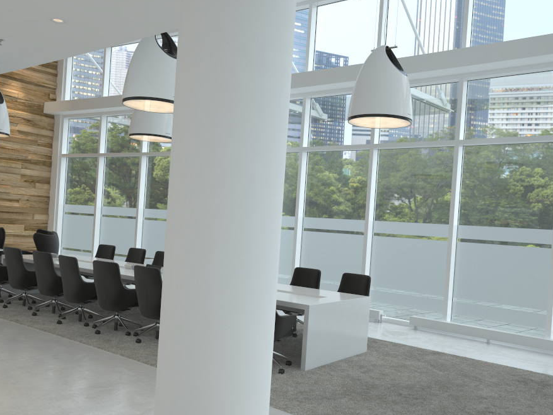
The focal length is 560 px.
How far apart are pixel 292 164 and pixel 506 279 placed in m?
4.75

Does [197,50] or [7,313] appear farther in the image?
[7,313]

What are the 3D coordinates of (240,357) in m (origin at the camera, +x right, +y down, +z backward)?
(-0.19, 0.79, -2.90)

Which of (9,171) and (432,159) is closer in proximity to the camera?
(432,159)

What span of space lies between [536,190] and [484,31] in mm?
2775

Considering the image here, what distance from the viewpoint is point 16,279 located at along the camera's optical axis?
8690 millimetres

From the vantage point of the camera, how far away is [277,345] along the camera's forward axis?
729cm

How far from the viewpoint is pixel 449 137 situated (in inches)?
379

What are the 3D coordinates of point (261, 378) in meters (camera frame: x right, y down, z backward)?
(-0.08, 0.93, -3.00)

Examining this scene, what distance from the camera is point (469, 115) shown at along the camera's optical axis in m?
9.43

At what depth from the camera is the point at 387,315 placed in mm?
10096

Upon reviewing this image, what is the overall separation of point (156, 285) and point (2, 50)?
3092 millimetres

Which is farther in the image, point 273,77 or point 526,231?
point 526,231

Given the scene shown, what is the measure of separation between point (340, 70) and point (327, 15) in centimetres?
160

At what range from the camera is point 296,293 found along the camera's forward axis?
722cm

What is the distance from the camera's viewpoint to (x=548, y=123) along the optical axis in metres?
8.63

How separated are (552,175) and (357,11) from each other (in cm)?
482

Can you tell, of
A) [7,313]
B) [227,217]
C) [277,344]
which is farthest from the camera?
[7,313]

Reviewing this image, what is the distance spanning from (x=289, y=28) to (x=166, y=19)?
5.19ft

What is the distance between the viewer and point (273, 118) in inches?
118

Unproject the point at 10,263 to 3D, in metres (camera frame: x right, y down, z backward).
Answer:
(-4.22, 0.89, -8.75)

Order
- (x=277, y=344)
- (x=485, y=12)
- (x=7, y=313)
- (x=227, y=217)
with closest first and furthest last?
(x=227, y=217) → (x=277, y=344) → (x=7, y=313) → (x=485, y=12)

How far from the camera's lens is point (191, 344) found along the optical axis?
9.43ft
